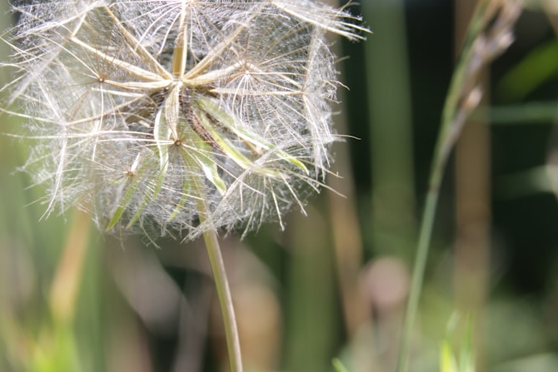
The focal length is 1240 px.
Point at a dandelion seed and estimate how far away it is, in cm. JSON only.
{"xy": [177, 82], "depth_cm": 23.7}
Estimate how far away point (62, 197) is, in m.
0.243
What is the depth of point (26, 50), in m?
0.252
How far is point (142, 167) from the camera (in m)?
0.232
